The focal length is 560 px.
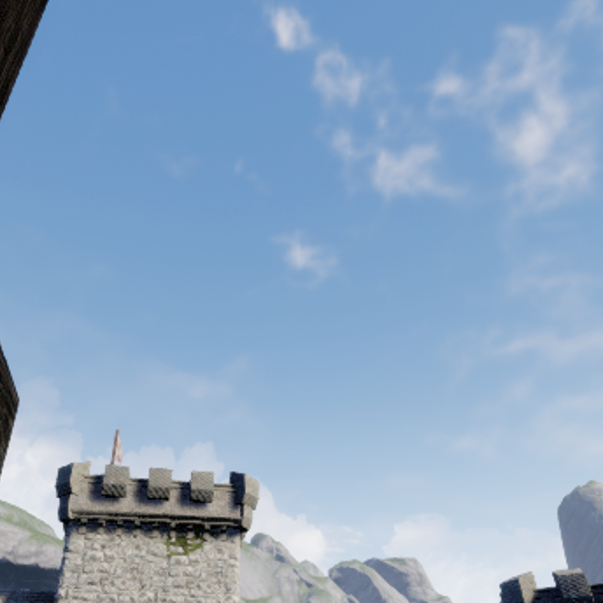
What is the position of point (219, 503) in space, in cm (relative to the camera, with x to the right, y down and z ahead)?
(-492, 1213, 3138)

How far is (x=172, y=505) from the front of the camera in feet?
100

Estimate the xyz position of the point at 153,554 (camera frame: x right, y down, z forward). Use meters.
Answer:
(-8.39, 14.30, 28.87)

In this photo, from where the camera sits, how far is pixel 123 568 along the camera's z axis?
27968mm

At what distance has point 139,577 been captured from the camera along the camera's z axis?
2787 centimetres

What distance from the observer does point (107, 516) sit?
2939cm

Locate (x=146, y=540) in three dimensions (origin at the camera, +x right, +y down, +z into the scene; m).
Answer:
(-8.89, 13.66, 29.29)

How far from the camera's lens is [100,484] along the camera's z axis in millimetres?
30378

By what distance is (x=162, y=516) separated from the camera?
30.0m

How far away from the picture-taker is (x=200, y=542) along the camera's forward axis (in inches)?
1180

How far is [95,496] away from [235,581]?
9.37 metres

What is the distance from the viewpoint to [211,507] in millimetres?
31086

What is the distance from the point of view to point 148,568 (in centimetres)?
2828
